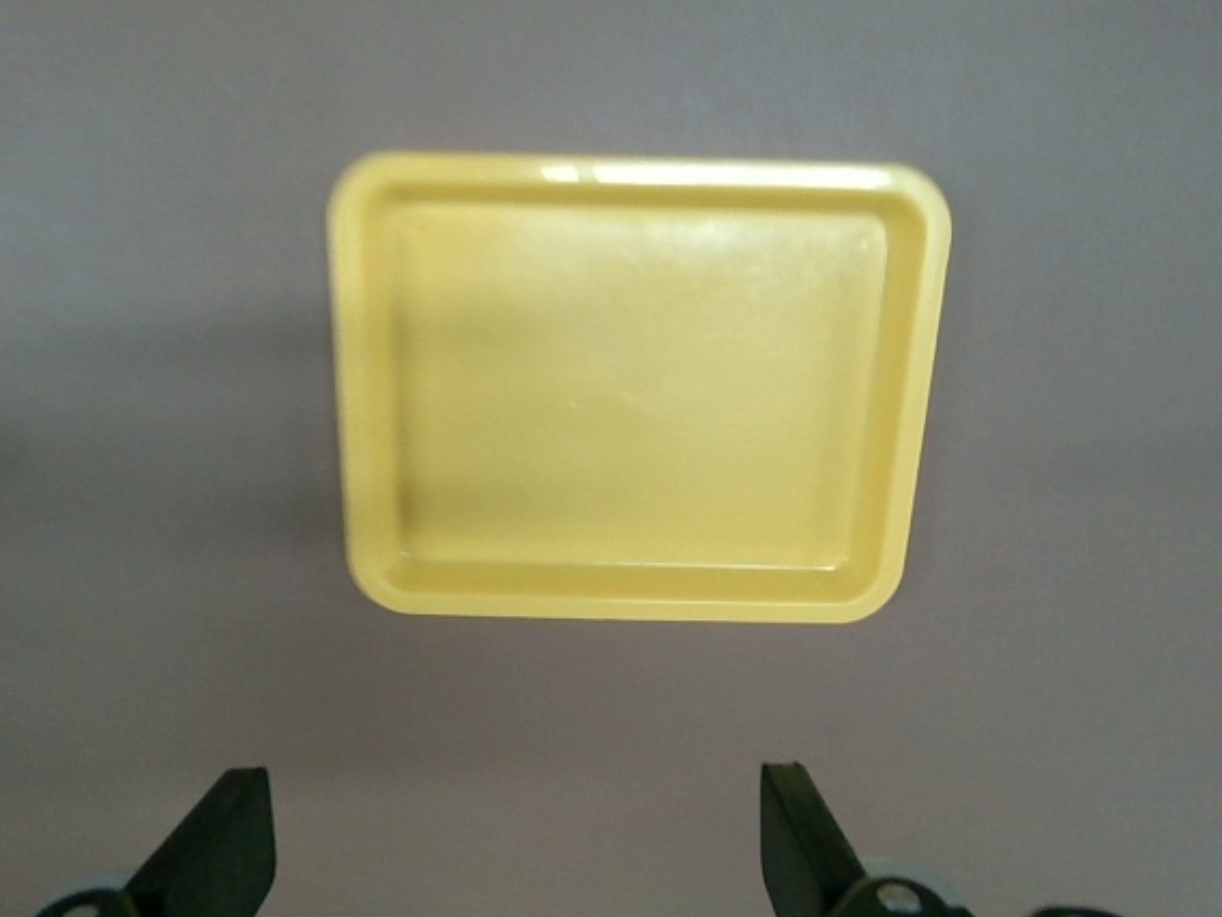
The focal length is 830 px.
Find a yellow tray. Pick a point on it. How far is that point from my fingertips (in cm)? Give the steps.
Where the fingertips would meet: at (517, 780), depth ≈ 16.4 cm
Yellow tray: at (636, 379), depth ≈ 49.0 cm
Forward = object depth - fingertip depth = 49.0 - 16.4 = 32.6 cm
Right of the fingertips ≈ 4.9 cm
Down from the fingertips ≈ -11.8 cm
Straight-line distance = √(forward² + right² + down²) = √(32.6² + 4.9² + (-11.8)²) = 35.0 cm
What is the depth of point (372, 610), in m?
0.534
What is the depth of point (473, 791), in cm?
57.0
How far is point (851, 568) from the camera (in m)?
0.515
